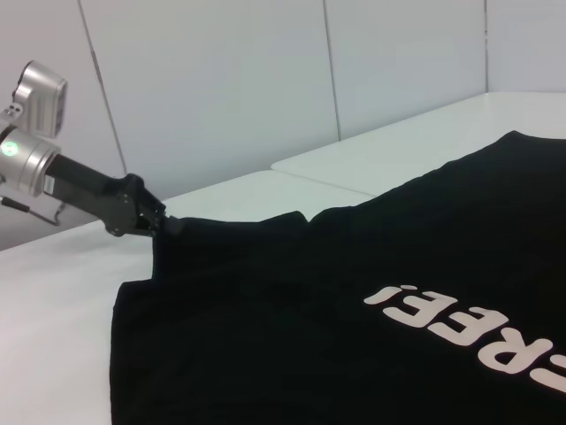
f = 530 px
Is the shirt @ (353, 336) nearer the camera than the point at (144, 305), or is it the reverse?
shirt @ (353, 336)
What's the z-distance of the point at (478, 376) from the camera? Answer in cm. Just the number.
33.2
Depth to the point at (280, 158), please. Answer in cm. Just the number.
100.0
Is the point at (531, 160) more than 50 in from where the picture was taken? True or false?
false
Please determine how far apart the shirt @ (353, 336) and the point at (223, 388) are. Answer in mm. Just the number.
100
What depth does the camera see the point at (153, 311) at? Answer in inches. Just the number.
18.9
